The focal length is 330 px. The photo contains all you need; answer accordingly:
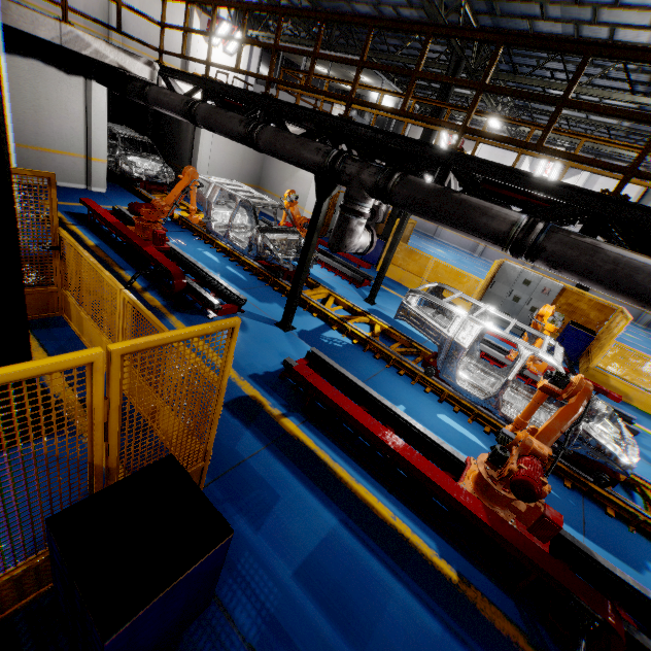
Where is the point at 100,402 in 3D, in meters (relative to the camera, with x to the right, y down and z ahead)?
(-1.42, 0.48, 2.07)

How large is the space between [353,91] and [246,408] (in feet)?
17.5

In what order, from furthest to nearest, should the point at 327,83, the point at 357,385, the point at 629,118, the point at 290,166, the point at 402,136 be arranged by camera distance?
the point at 290,166
the point at 327,83
the point at 357,385
the point at 402,136
the point at 629,118

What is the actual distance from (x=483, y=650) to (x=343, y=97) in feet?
24.3

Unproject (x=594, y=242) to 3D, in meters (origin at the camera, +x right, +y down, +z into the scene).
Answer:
(2.96, -0.91, 3.61)

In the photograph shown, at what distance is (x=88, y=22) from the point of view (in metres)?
15.1

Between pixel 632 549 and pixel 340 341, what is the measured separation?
5871 millimetres

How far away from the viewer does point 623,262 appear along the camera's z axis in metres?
3.45

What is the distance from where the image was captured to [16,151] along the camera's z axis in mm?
9666

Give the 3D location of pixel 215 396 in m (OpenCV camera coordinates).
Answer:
(-1.00, 0.64, 3.01)

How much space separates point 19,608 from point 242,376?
345cm

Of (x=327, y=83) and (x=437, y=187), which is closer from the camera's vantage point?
(x=437, y=187)

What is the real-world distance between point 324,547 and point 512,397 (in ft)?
18.2

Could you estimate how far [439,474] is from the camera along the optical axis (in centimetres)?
419

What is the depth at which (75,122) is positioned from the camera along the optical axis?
33.8 feet

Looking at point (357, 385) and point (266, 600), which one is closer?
point (266, 600)

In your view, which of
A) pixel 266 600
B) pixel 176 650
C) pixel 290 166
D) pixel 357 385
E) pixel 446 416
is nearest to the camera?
pixel 176 650

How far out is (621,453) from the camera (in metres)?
5.16

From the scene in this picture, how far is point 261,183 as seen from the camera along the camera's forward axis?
16722 millimetres

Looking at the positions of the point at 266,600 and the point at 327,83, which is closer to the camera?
the point at 266,600

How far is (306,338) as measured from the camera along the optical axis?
7.31m

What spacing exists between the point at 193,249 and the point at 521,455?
9.26 metres

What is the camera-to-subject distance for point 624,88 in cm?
1263
